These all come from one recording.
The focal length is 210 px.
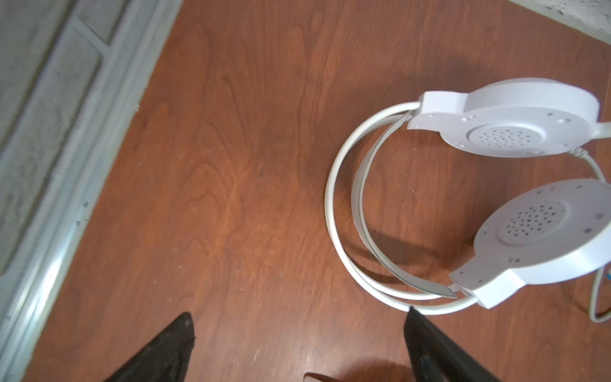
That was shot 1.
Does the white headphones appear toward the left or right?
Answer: right
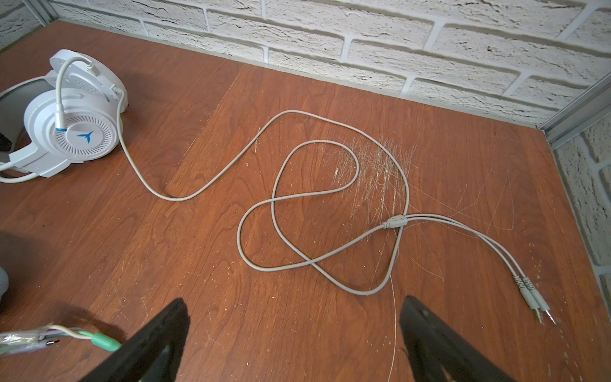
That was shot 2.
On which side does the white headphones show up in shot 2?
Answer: left
